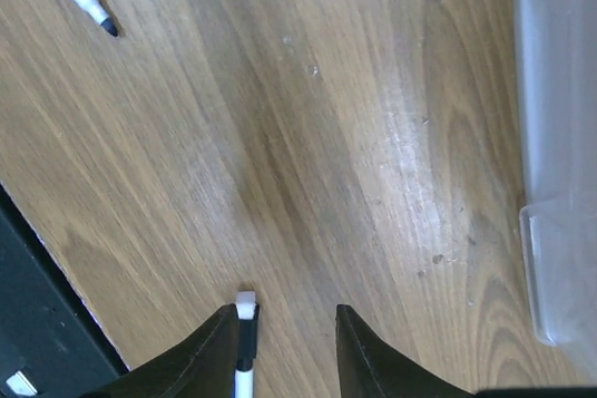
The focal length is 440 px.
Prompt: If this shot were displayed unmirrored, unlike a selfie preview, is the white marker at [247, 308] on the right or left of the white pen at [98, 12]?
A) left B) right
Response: B

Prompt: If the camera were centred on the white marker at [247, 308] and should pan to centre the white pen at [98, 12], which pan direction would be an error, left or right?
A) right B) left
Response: A

